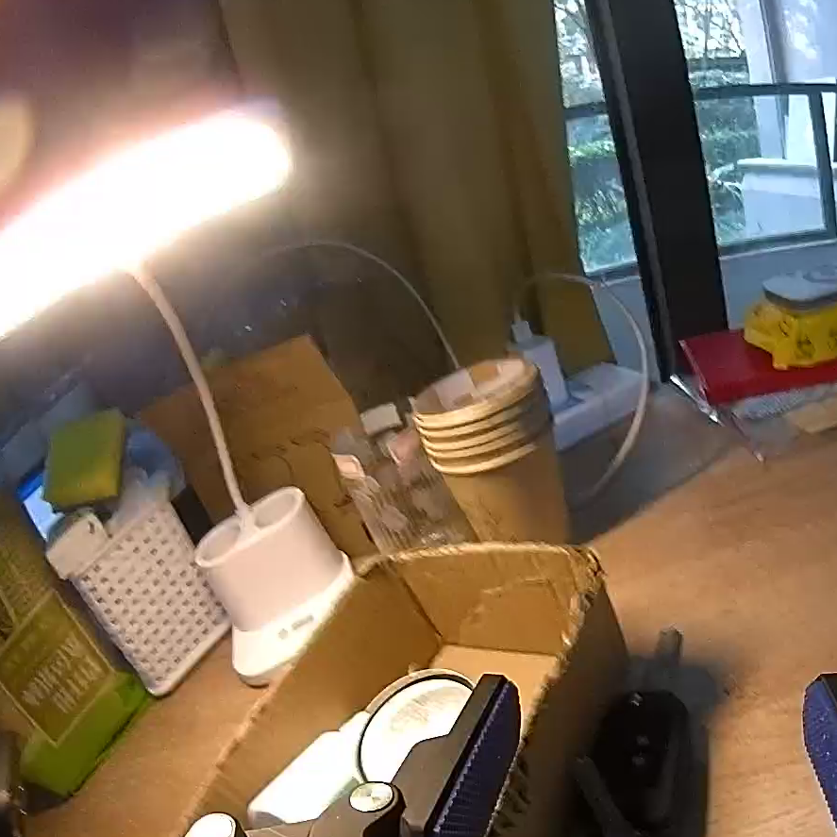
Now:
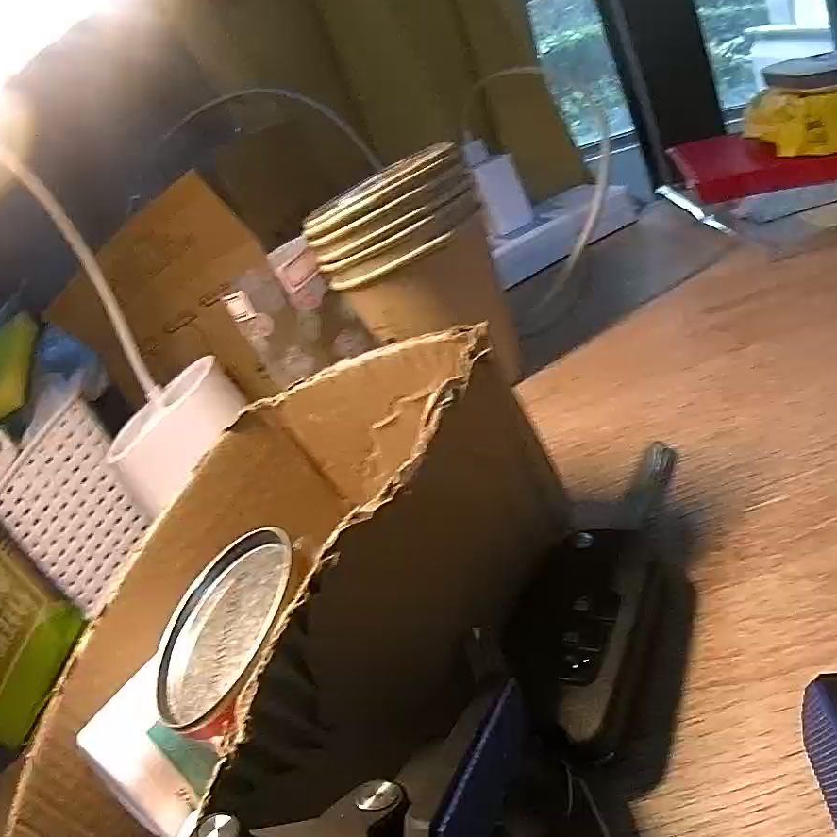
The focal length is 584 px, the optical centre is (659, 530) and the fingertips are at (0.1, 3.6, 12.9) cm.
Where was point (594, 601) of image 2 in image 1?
[651, 738]
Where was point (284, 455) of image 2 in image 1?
[399, 599]
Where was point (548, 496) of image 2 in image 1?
[621, 665]
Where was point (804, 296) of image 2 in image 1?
[787, 498]
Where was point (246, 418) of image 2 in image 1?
[374, 568]
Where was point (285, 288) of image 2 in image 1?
[387, 456]
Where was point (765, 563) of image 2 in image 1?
[757, 702]
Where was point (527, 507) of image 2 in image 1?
[608, 665]
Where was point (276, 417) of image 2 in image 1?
[395, 570]
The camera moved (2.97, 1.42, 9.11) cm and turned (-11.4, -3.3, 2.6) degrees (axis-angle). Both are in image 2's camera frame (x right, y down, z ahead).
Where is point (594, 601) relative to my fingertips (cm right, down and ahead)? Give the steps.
In image 1: (651, 738)
Lens distortion: small
With the camera's turn undone = (651, 738) rotated by (11.4, 3.3, -2.6) degrees = (691, 614)
Parallax in x = 691 - 594 = 97 px
Pixels from centre = 691 - 659 = 32 px
Depth = (focal length * move right - pixels from centre * move ahead) / parallax = (584 * 2.97 - 32 * 9.11) / 97 = (1734.48 - 291.52) / 97 = 1442.96 / 97 = 14.9 cm
Right of the camera = (x - centre x) * depth / focal length = (594 - 659) * 14.9 / 584 = -1.7 cm
Down from the camera = (y - centre y) * depth / focal length = (601 - 530) * 14.9 / 584 = 1.8 cm
Offset = (right, down, depth) - fingertips = (-1.7, 1.8, 14.9) - (0.1, 3.6, 12.9) = (-1.8, -1.8, 2.0) cm
If I closed now, would that point be between the fingertips? no
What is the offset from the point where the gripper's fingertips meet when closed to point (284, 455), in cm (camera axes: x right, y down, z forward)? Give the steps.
In image 1: (399, 599)
Lens distortion: too large to triangulate
Depth by eye ~ 19.1 cm
Right of the camera ~ -14.6 cm
Down from the camera ~ -2.9 cm
Offset = (right, down, depth) - fingertips = (-14.6, -2.9, 19.1) - (0.1, 3.6, 12.9) = (-14.7, -6.5, 6.2) cm
If I closed now, would that point be between the fingertips? no
